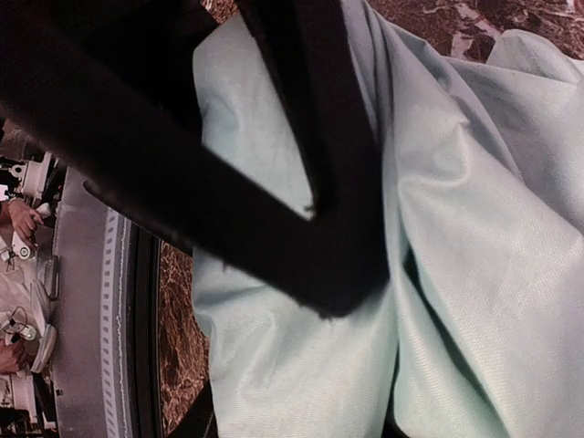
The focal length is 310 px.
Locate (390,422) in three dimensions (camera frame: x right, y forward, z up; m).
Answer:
(0.025, 0.061, -0.048)

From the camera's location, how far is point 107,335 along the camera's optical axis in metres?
0.253

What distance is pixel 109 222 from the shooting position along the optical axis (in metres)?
0.286

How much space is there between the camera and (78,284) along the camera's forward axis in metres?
0.347

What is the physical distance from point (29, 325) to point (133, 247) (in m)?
0.717

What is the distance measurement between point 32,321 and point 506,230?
953 mm

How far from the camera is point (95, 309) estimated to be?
0.934ft

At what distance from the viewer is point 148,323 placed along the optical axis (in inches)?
8.06

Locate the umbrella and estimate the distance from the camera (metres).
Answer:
(474,275), 0.058 metres

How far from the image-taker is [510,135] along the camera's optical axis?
0.082 meters

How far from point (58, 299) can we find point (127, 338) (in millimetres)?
344

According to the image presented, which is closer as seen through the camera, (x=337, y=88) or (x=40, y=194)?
(x=337, y=88)

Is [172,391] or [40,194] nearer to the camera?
[172,391]

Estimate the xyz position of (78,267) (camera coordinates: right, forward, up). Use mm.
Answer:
(-277, 357, -65)

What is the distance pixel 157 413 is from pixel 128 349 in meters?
0.062

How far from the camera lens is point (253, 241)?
0.039 meters

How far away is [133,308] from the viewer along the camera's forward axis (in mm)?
225
